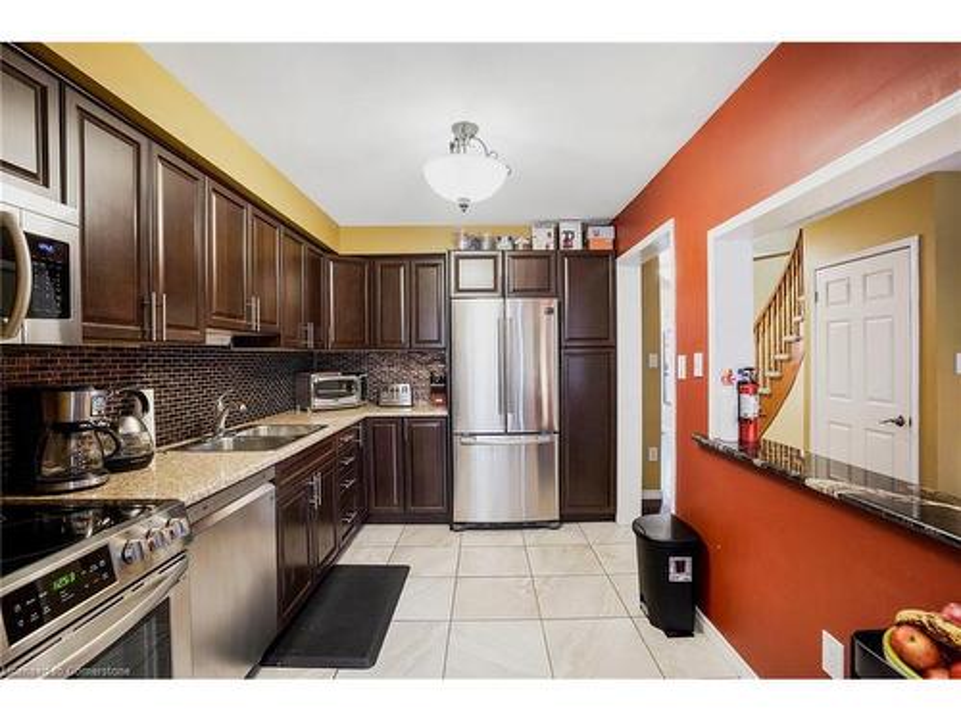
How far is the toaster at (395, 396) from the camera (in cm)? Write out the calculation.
Opposite edges: (378, 395), (413, 395)
Physical span ≈ 32.3 cm
Span in pixels = 413 - 378 = 35 px
Focal length ≈ 420 px
Depth = focal length * physical span / span in pixels = 420 * 32.3 / 35 = 387.6 cm
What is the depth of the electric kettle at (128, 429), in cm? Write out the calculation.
Opposite edges: (131, 387), (131, 471)
Physical span ≈ 32.9 cm
Span in pixels = 471 - 387 = 84 px
Depth = focal length * physical span / span in pixels = 420 * 32.9 / 84 = 164.5 cm
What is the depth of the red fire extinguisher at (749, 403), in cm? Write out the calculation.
Opposite edges: (747, 367), (749, 450)
Physical span ≈ 37.9 cm
Span in pixels = sqrt((749 - 747)^2 + (450 - 367)^2) = 83 px
Depth = focal length * physical span / span in pixels = 420 * 37.9 / 83 = 191.8 cm
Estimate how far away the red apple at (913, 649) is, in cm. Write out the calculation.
Opposite edges: (894, 625), (938, 667)
Physical span ≈ 12.1 cm
Span in pixels = sqrt((938 - 894)^2 + (667 - 625)^2) = 61 px
Depth = focal length * physical span / span in pixels = 420 * 12.1 / 61 = 83.3 cm
